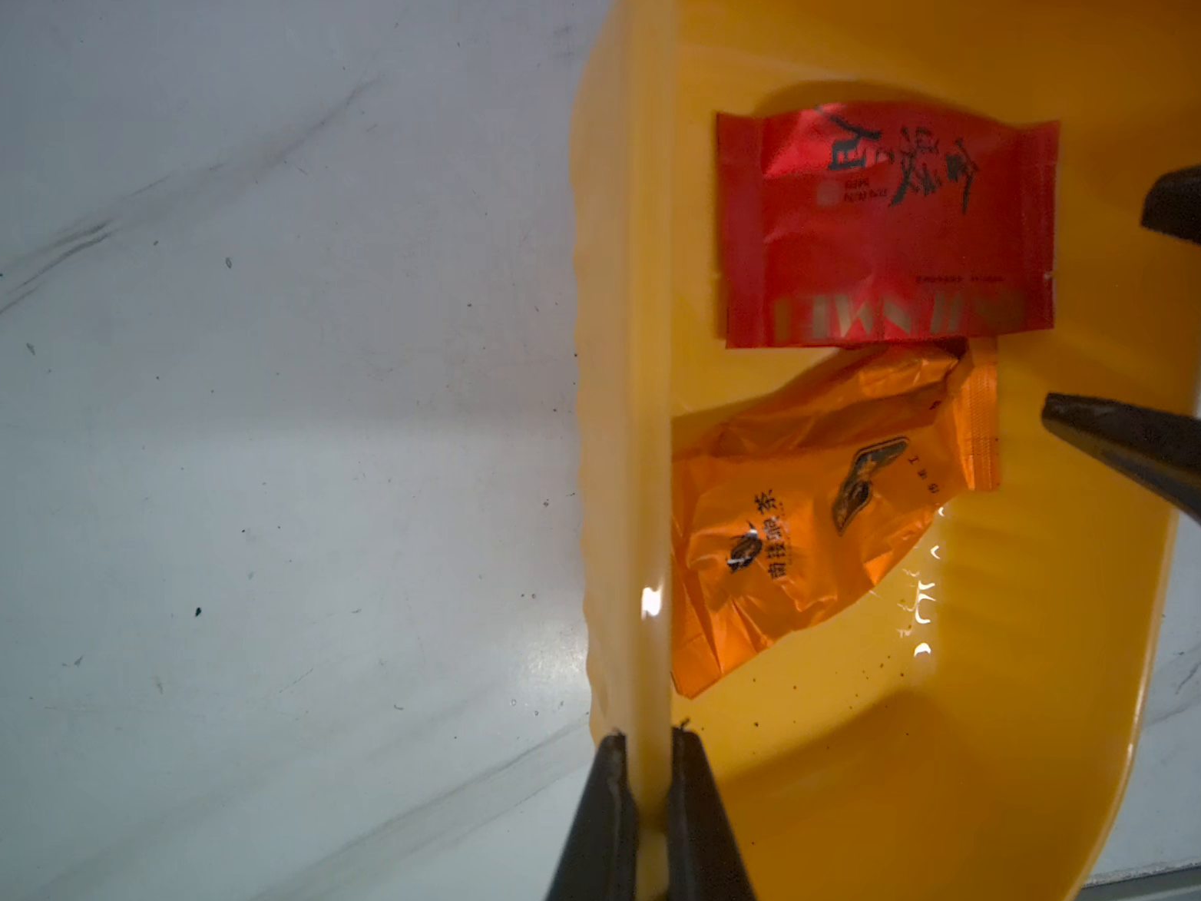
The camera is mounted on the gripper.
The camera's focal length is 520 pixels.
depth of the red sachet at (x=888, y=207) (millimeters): 169
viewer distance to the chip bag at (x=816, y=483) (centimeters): 17.7
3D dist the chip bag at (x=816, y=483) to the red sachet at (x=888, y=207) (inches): 3.5
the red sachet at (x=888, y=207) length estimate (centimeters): 11.4
